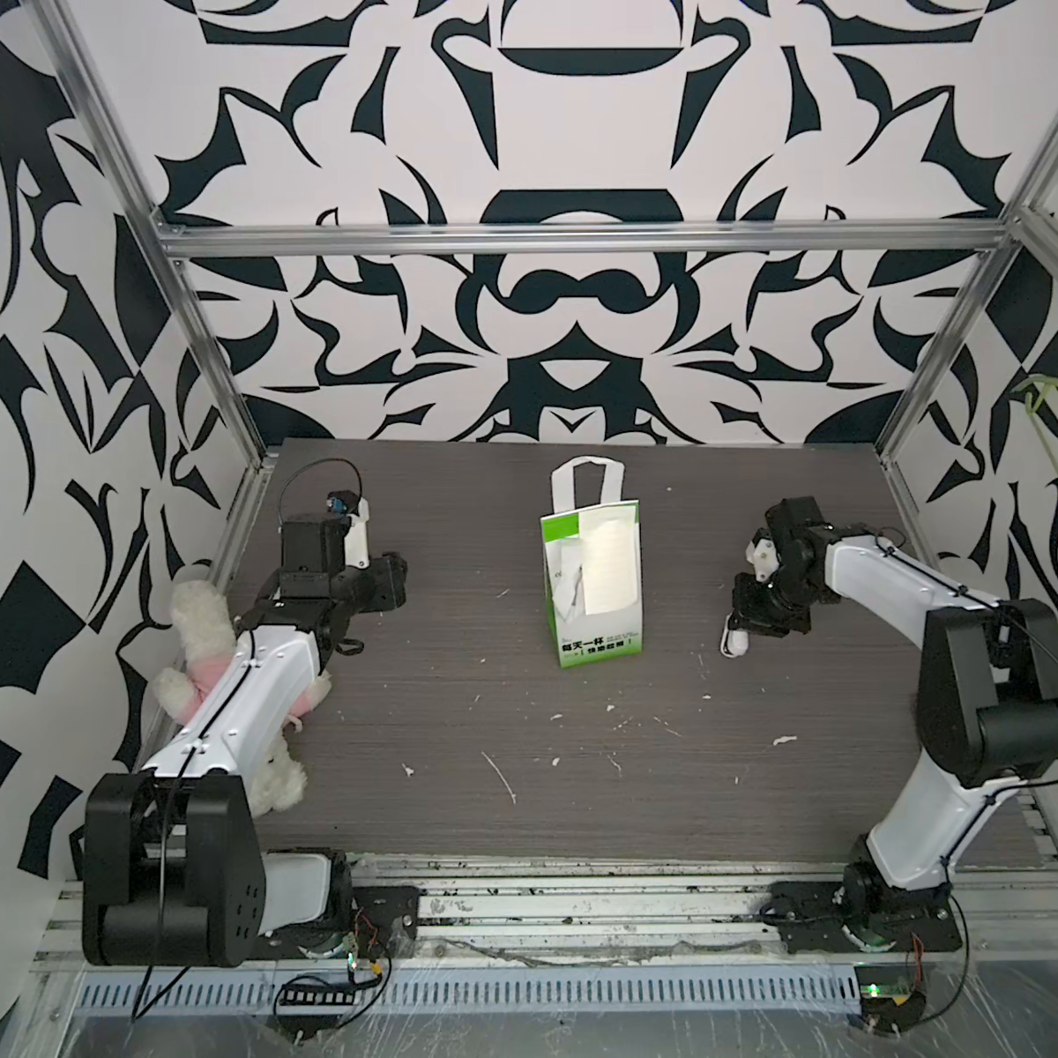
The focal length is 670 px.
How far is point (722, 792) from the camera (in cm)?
85.0
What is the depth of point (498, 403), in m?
1.195
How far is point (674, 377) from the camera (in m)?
1.153
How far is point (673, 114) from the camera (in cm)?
83.9
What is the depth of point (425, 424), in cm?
123.0
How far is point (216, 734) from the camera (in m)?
0.474
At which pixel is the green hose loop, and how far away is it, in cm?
(1030, 382), 90.9 cm
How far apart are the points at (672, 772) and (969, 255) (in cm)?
86.2
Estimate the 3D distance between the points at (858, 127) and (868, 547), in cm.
56.2
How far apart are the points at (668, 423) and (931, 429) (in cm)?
44.8
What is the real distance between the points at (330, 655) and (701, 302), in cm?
77.4
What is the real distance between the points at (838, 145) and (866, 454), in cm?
57.6
